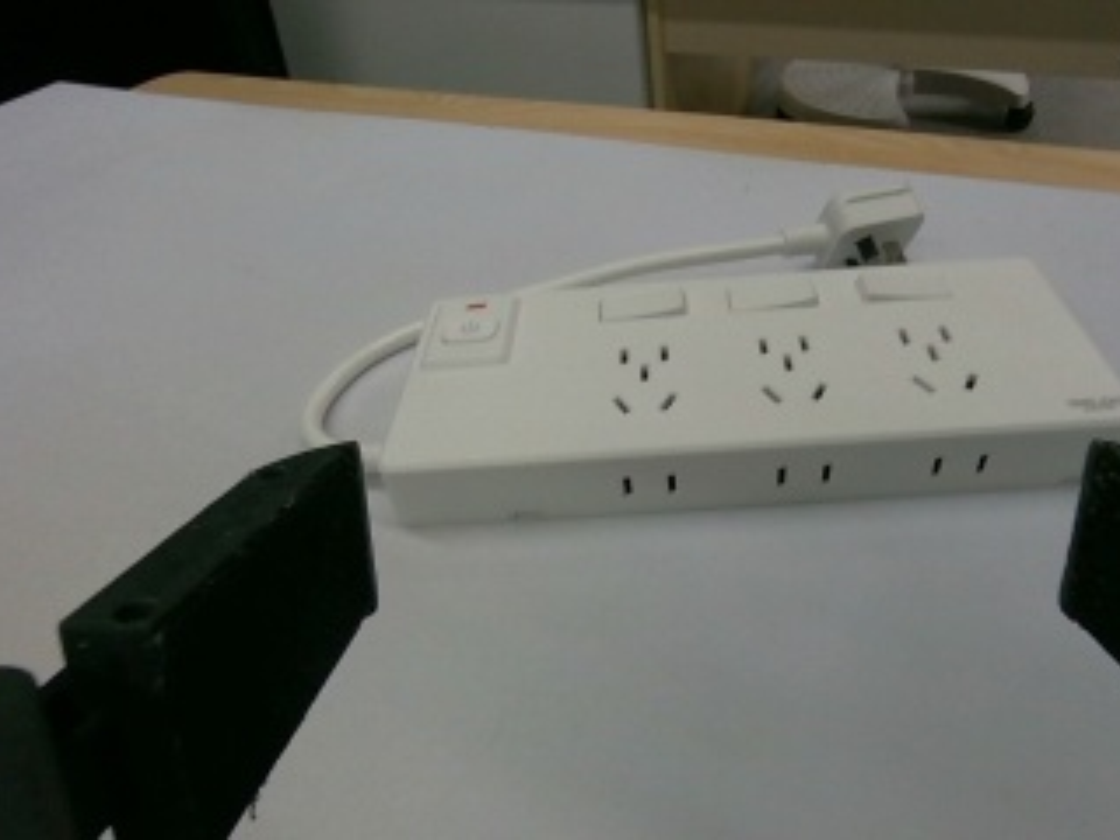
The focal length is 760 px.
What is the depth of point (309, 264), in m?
0.35
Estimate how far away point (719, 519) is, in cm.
22.0
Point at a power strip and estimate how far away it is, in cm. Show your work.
Position in the image: (852, 383)
Endpoints: (396, 413), (1109, 367)
Span in pixels = √((1109 - 396)² + (413 - 367)²) = 714 px
Actual span ≈ 21.1 cm
Depth = focal length × actual span / span in pixels = 760 × 21.1 / 714 = 22.5 cm
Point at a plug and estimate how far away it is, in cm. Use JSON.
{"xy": [873, 218], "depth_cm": 28.0}
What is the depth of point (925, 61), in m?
1.34
